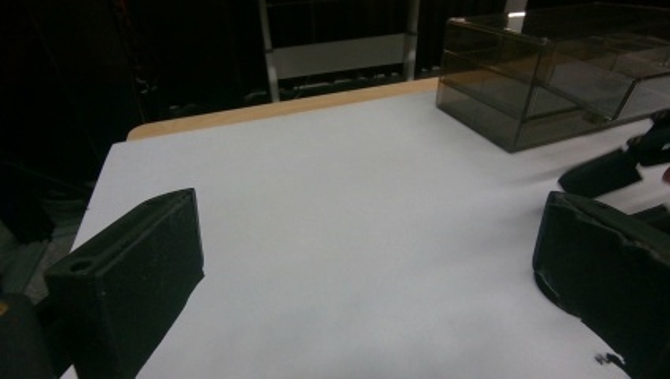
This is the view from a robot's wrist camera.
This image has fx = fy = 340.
please estimate depth for the spot at pixel (150,41) about 65 in
please estimate depth for the spot at pixel (185,360) about 7 in
please estimate depth for the spot at pixel (484,245) about 10 in
please estimate depth for the spot at pixel (577,277) about 3 in
please estimate depth for the spot at pixel (357,160) about 14 in
please estimate depth for the spot at pixel (539,128) about 13 in
Any idea how far the spot at pixel (150,41) is from the spot at pixel (577,277)? about 78 in
